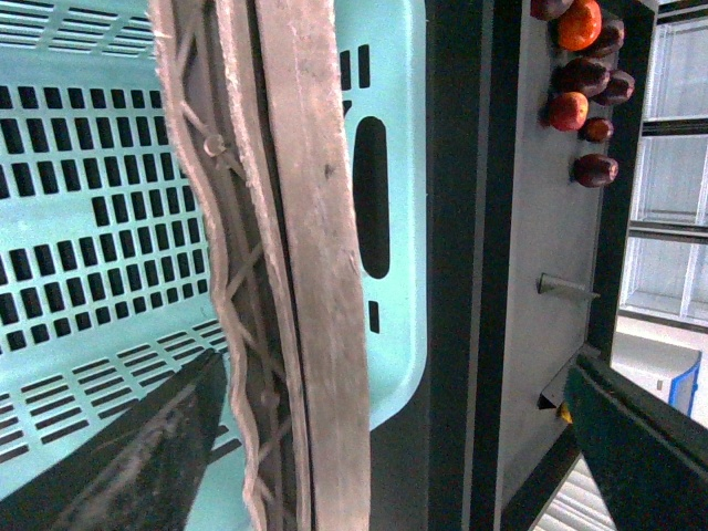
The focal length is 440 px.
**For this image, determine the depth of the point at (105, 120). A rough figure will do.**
~31 cm.

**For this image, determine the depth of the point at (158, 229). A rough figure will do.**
~35 cm.

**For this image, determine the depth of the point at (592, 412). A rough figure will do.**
~9 cm.

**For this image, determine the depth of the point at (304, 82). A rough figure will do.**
~8 cm.

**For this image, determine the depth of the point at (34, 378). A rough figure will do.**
~30 cm.

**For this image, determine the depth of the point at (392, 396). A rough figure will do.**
~31 cm.

